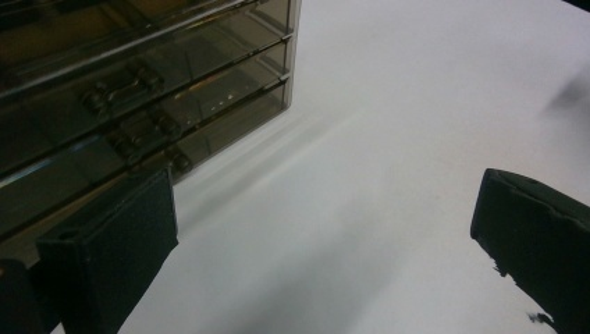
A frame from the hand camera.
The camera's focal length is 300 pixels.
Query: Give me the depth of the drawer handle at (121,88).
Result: Around 13.6cm
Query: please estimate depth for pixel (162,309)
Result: Around 16.2cm
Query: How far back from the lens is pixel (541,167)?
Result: Around 24.7cm
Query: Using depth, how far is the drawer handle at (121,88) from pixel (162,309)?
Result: Around 11.6cm
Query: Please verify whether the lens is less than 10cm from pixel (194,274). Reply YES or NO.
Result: NO
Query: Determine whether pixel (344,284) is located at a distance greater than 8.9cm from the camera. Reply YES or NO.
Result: YES
